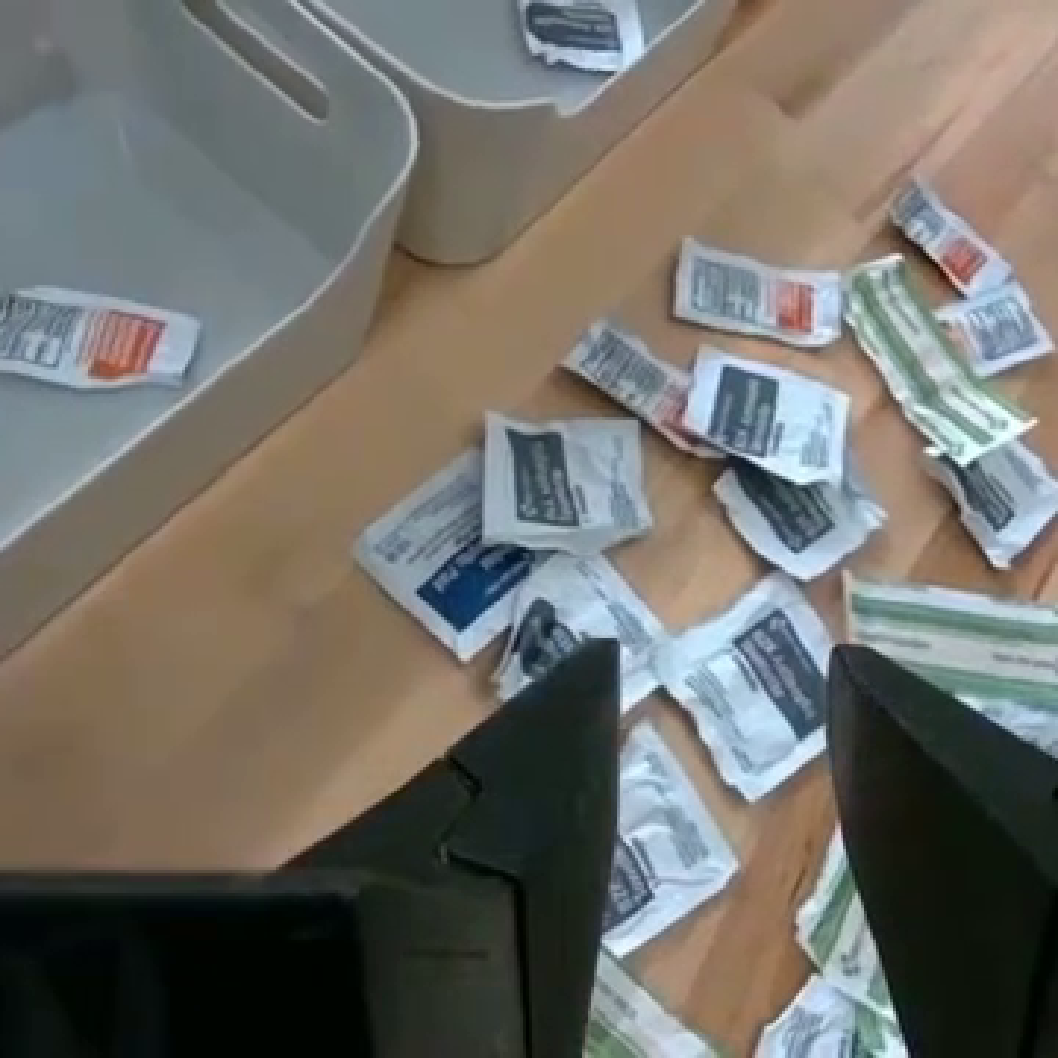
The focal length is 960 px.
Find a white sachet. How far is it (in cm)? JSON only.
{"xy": [768, 412], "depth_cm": 32.1}
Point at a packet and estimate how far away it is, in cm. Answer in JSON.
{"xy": [57, 336], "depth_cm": 26.6}
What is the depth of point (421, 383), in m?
0.297
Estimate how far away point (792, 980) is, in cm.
26.2
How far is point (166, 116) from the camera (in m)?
0.297
